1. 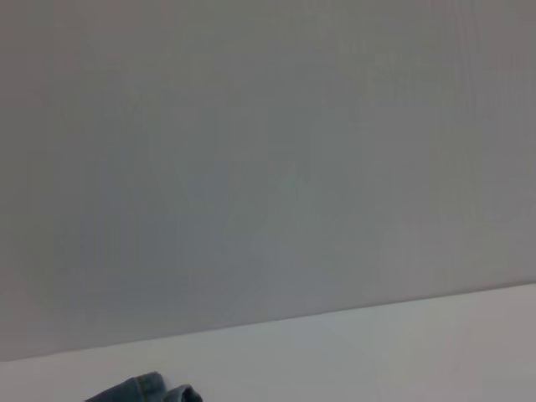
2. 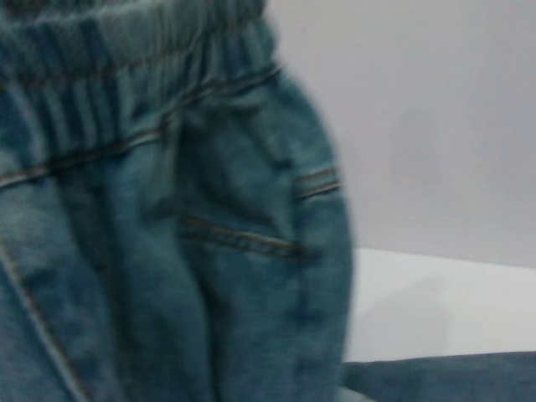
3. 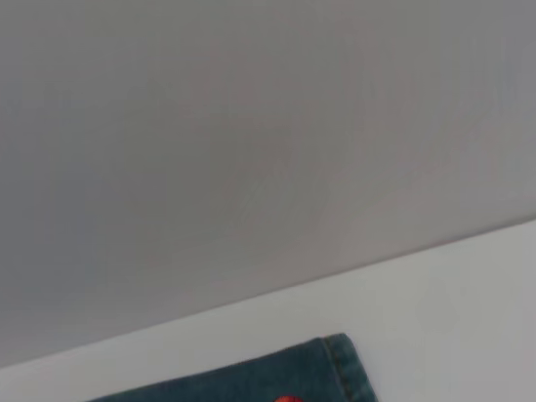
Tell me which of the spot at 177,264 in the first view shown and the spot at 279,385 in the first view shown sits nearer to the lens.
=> The spot at 279,385 in the first view shown.
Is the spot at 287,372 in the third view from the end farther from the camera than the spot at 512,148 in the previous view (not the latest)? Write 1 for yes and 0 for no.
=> 1
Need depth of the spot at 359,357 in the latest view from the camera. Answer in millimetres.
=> Approx. 406 mm.
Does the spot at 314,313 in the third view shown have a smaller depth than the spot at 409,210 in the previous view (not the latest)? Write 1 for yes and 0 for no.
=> 0
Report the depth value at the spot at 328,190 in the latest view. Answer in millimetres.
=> Approx. 426 mm.
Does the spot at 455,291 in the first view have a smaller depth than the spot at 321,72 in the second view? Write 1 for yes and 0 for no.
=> 0
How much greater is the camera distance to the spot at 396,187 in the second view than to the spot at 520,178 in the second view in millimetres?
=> Approx. 54 mm.
